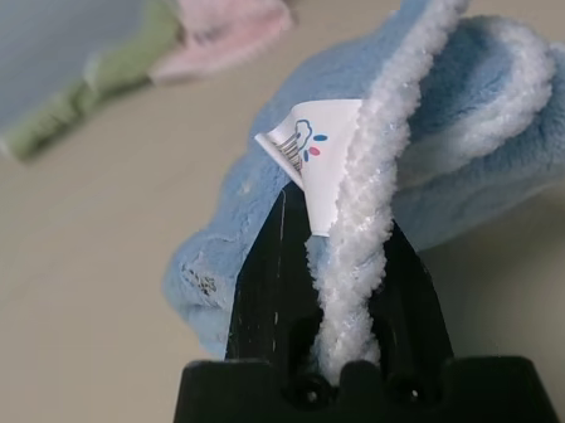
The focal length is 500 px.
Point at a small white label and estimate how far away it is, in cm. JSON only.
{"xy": [310, 145], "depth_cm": 11.3}
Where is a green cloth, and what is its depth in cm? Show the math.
Pixel: (83, 95)
Opposite edges: (15, 159), (178, 14)
Apparent size = √((178 − 15)² + (159 − 14)²) = 218 px
Real size ≈ 27.4 cm
Depth = focal length × real size / apparent size = 500 × 27.4 / 218 = 62.8 cm
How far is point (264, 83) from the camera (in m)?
0.458
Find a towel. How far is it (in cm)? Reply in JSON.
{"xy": [480, 132], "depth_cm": 10.9}
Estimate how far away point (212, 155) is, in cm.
39.6
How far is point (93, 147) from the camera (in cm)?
55.7
